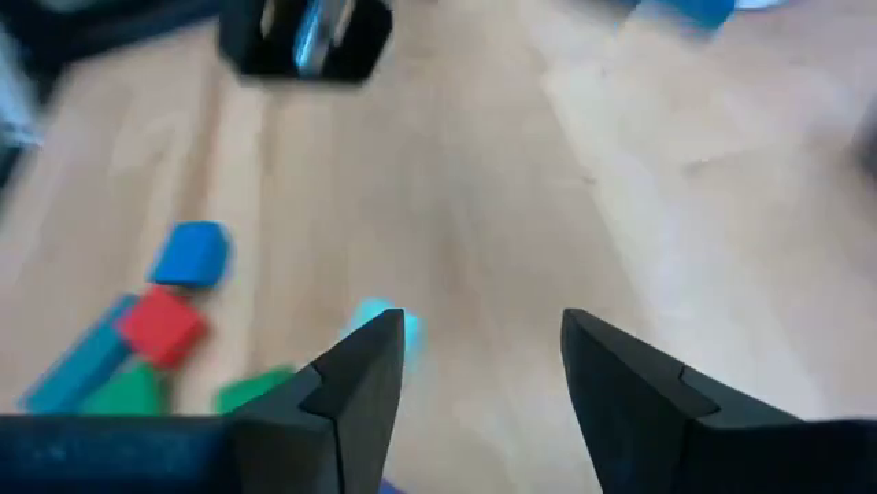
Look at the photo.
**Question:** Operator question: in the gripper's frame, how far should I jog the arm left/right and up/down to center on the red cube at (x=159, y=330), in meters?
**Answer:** left: 0.154 / down: 0.062

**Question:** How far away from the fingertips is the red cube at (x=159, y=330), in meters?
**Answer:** 0.195

